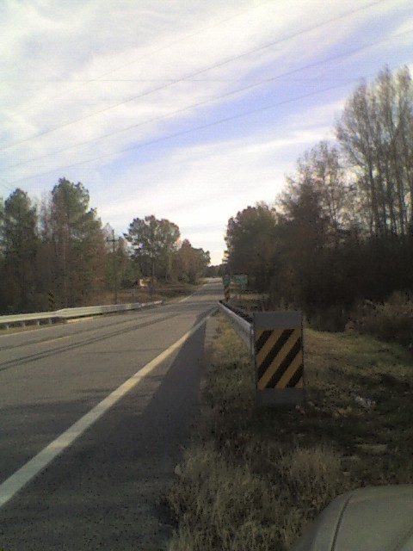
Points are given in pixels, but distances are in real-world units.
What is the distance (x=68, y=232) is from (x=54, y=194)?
5.23 metres

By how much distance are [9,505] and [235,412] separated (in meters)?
3.20

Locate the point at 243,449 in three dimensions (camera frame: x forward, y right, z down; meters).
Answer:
(4.95, 0.37, 1.74)

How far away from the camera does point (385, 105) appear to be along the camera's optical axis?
3578 cm

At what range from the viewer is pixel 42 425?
6441mm

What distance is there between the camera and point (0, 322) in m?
26.8

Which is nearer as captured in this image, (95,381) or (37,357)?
(95,381)

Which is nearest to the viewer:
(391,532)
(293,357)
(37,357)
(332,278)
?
(391,532)

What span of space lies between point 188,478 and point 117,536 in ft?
2.96

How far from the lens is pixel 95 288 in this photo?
6256 centimetres

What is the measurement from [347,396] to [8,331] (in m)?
21.1

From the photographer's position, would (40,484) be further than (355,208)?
No

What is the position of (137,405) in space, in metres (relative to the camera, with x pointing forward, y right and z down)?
(7.49, -1.05, 1.96)

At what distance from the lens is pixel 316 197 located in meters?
38.8

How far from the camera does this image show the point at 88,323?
29719 millimetres

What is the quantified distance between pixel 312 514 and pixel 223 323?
2049 centimetres

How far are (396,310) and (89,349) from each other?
10737 millimetres

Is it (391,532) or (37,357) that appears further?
(37,357)

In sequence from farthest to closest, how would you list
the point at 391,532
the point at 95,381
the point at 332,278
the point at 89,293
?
the point at 89,293
the point at 332,278
the point at 95,381
the point at 391,532

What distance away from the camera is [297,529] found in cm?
329

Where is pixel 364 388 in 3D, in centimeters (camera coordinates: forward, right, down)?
(793, 253, 181)

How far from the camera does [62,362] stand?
39.9 feet

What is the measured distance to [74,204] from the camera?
6203cm
